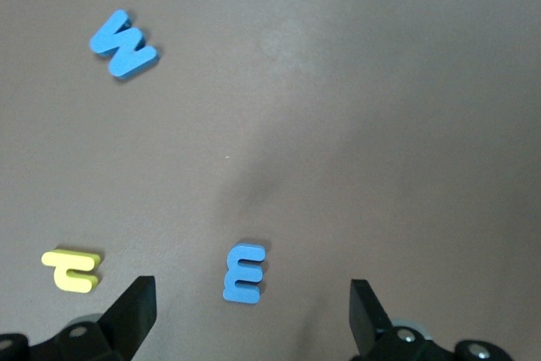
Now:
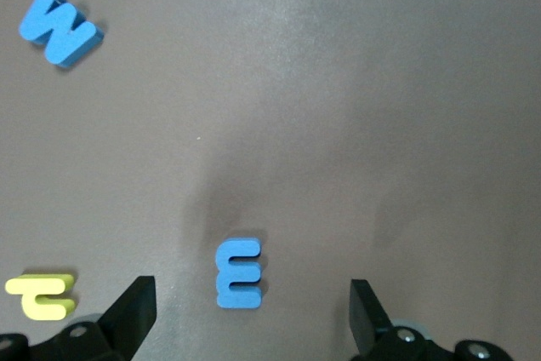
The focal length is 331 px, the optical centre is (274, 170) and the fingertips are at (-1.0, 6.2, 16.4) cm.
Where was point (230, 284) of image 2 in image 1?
[236, 281]
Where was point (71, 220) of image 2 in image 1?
[106, 209]
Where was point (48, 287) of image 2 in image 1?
[78, 263]
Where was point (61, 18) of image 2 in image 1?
[128, 39]
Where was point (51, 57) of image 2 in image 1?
[113, 70]
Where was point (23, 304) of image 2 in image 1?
[55, 275]
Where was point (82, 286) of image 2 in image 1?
[106, 267]
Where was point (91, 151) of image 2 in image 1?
[133, 153]
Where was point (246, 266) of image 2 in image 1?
[251, 268]
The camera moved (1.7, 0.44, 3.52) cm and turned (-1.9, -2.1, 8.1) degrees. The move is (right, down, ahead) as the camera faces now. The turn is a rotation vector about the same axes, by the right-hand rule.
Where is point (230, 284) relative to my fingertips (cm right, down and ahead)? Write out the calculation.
Match in image 1: (236, 281)
Lens distortion: small
Corrected for the turn = (236, 281) rotated by (1.9, 2.1, -8.1) degrees = (264, 272)
Disparity in x = 264 - 230 = 34 px
Pixels from centre = 264 - 274 = -10 px
Depth = (focal length * move right - pixels from centre * move ahead) / disparity = (331 * 1.7 - (-10) * 3.52) / 34 = (562.7 - (-35.2)) / 34 = 597.9 / 34 = 17.6 cm
Right of the camera = (x - centre x) * depth / focal length = (230 - 274) * 17.6 / 331 = -2.3 cm
Down from the camera = (y - centre y) * depth / focal length = (284 - 170) * 17.6 / 331 = 6.1 cm
Offset = (right, down, depth) - fingertips = (-2.3, 6.1, 17.6) - (-1.0, 6.2, 16.4) = (-1.3, -0.1, 1.2) cm
If I closed now, would that point be between the fingertips? maybe
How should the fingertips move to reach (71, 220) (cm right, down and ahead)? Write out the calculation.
Match in image 1: (106, 209)
Lens distortion: small
Corrected for the turn = (106, 209) rotated by (1.9, 2.1, -8.1) degrees = (128, 219)
Disparity in x = 128 - 71 = 57 px
Pixels from centre = 128 - 274 = -146 px
Depth = (focal length * move right - pixels from centre * move ahead) / disparity = (331 * 1.7 - (-146) * 3.52) / 57 = (562.7 - (-513.92)) / 57 = 1076.62 / 57 = 18.9 cm
Right of the camera = (x - centre x) * depth / focal length = (71 - 274) * 18.9 / 331 = -11.6 cm
Down from the camera = (y - centre y) * depth / focal length = (220 - 170) * 18.9 / 331 = 2.9 cm
Offset = (right, down, depth) - fingertips = (-11.6, 2.9, 18.9) - (-1.0, 6.2, 16.4) = (-10.6, -3.3, 2.5) cm
If I closed now, would that point be between the fingertips? no
